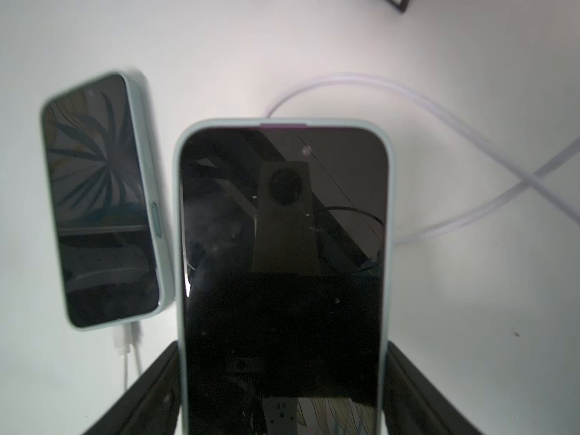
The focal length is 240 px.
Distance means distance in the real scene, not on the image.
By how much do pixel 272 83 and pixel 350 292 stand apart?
0.126 metres

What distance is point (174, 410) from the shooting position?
8.4 centimetres

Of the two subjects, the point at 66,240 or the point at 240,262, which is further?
the point at 66,240

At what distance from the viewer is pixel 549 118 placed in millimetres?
130

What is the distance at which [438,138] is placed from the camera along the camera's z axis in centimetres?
13.6

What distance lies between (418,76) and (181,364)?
173 mm

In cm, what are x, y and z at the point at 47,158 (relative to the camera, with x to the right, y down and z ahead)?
(-16.4, -3.7, 15.8)

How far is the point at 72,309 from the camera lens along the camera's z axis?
0.150 meters

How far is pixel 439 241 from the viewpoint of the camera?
13.3cm

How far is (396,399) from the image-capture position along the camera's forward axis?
8.1 cm

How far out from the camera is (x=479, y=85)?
0.136 metres

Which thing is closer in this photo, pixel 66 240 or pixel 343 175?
pixel 343 175

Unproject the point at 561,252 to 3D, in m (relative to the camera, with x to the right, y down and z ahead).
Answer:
(0.134, 0.016, 0.126)

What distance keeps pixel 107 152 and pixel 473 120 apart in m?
0.217

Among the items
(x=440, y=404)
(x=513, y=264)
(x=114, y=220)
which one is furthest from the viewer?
(x=114, y=220)

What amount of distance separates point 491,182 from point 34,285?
294 mm

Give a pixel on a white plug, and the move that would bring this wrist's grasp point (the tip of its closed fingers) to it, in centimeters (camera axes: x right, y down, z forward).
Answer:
(126,337), offset (-9.7, 1.9, 5.1)

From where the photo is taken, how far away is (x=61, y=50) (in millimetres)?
175
